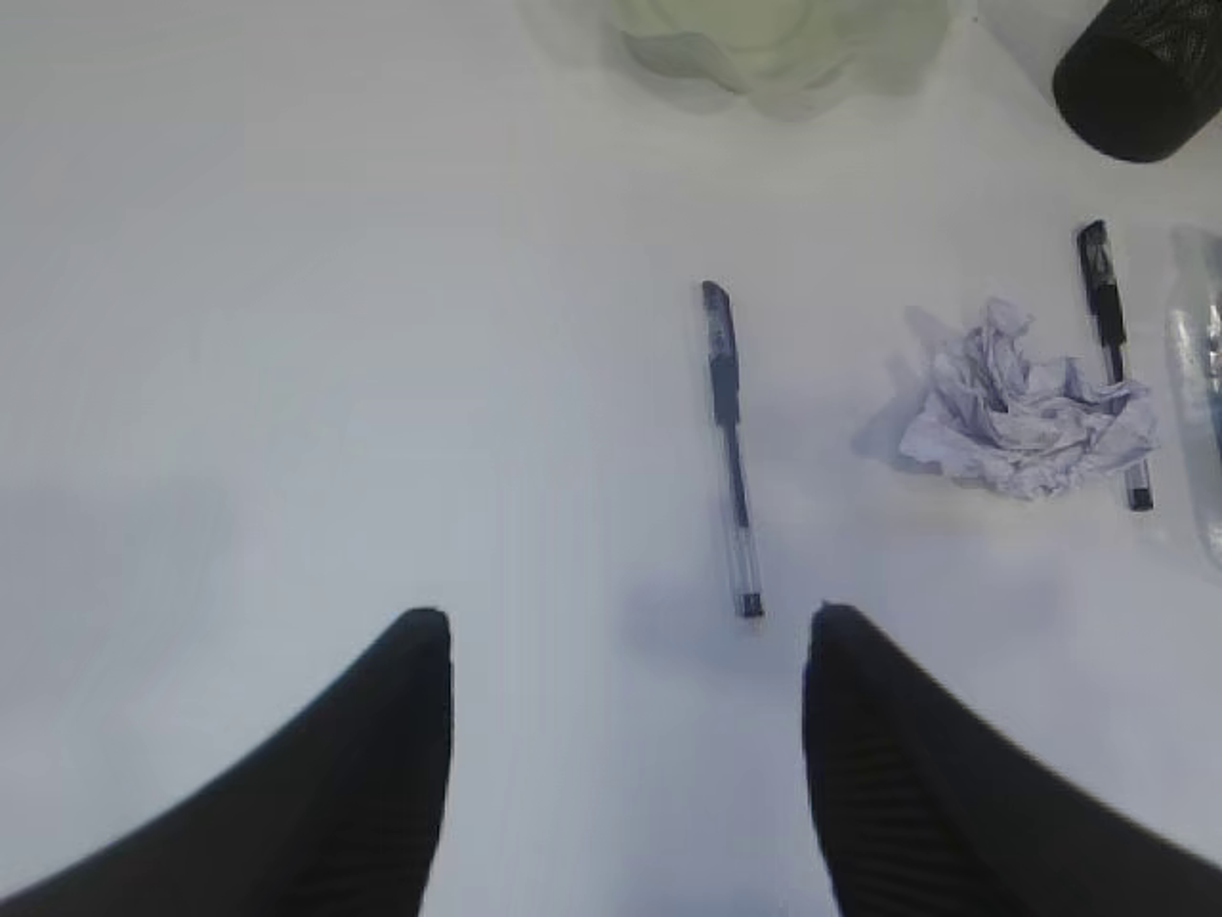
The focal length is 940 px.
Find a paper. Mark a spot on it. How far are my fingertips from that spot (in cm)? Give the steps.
Where the fingertips would meet: pixel (629, 674), depth ≈ 12.0 cm
Paper: pixel (1016, 425), depth ≈ 39.8 cm
Forward = object depth − fingertip depth = 39.8 − 12.0 = 27.8 cm
Right of the fingertips ≈ 16.9 cm
Down from the fingertips ≈ -3.2 cm
Straight-line distance = √(forward² + right² + down²) = √(27.8² + 16.9² + (-3.2)²) = 32.7 cm
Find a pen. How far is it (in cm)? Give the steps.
Location: (722, 348)
Edges: (715, 284), (749, 617)
Size in the image = √((749 − 715)² + (617 − 284)²) = 335 px
True size ≈ 14.9 cm
Distance = focal length × true size ÷ size in the image = 940 × 14.9 ÷ 335 = 41.8 cm
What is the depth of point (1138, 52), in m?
0.461
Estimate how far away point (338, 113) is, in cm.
43.8
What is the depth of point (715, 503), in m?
0.396
